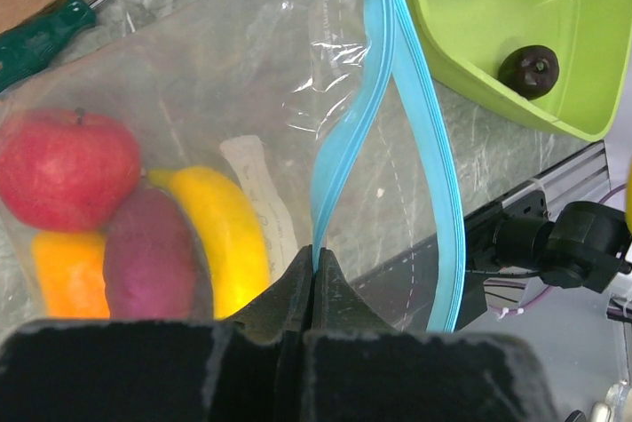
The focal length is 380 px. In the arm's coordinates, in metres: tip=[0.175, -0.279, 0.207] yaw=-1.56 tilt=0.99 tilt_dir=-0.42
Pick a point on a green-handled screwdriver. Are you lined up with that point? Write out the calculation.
Green-handled screwdriver: at (19, 53)
Where the gripper would land if lowered straight down: (227, 233)
Offset right in the picture ≈ -0.113 m
Offset up in the picture ≈ 0.108 m
Picture right, in the arm's axes = (cos(yaw), sin(yaw)) = (cos(-1.56), sin(-1.56)) = (0.011, -1.000)
Picture up, in the arm's axes = (-sin(yaw), cos(yaw)) = (1.000, 0.011)
Move = offset right × picture right + offset up × picture up = -0.113 × (0.011, -1.000) + 0.108 × (1.000, 0.011) = (0.107, 0.114) m
New position = tip + move = (0.175, -0.279) + (0.107, 0.114) = (0.282, -0.165) m
Distance to move = √(0.107² + 0.114²) = 0.156 m
Lined up (within 0.02 m)? 0.156 ≥ 0.02, so no
